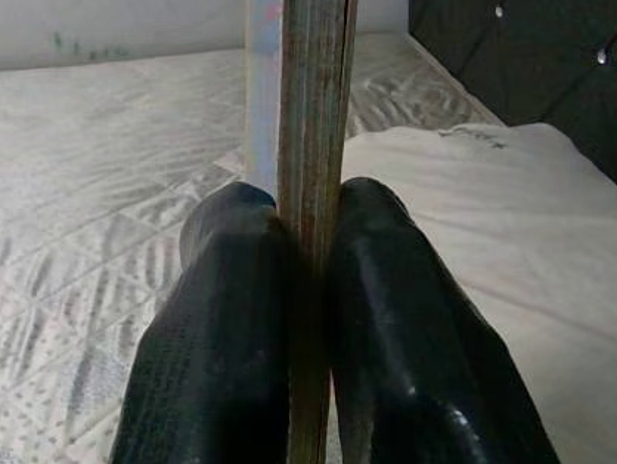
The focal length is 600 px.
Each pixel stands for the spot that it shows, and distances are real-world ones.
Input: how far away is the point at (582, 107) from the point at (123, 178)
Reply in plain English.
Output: It comes to 68.5 cm.
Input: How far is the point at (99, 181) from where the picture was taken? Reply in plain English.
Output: Approximately 92.7 cm.
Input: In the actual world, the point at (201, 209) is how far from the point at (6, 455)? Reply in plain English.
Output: 54.8 cm
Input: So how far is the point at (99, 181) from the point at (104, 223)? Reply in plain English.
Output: The distance is about 12.6 cm.
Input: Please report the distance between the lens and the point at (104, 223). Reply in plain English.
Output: About 83.1 cm from the camera.
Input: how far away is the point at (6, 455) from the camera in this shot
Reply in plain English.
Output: That's 53.5 cm.
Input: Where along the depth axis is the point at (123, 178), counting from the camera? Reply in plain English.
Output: That's 93.5 cm.
